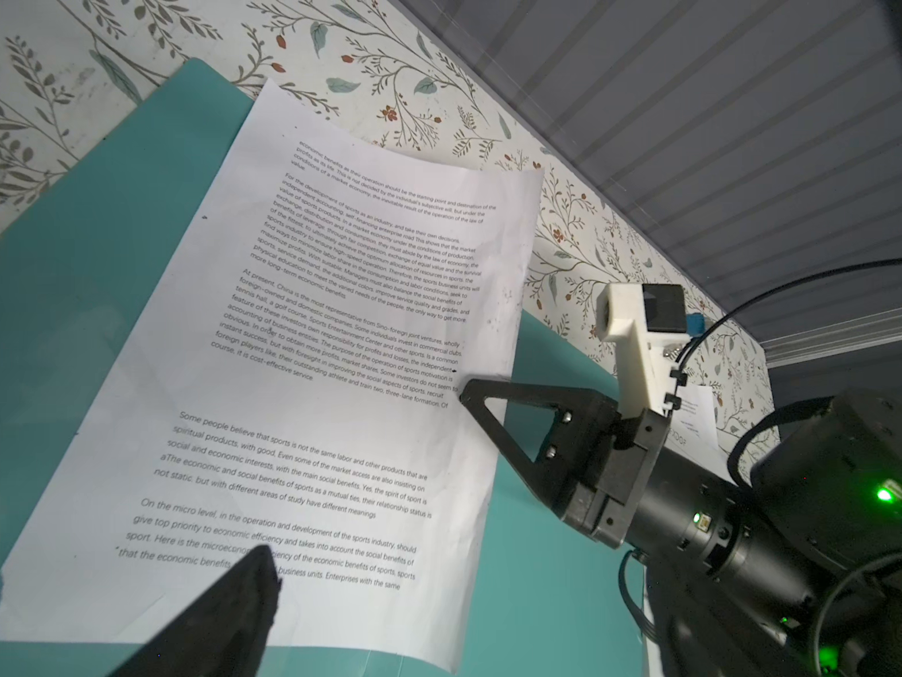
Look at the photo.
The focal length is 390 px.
The printed sheet seen at x=326, y=388 is at a depth of twenty-four centimetres.
Relative to the jaws, the side-to-side position of the printed sheet seen at x=326, y=388 is eight centimetres left.
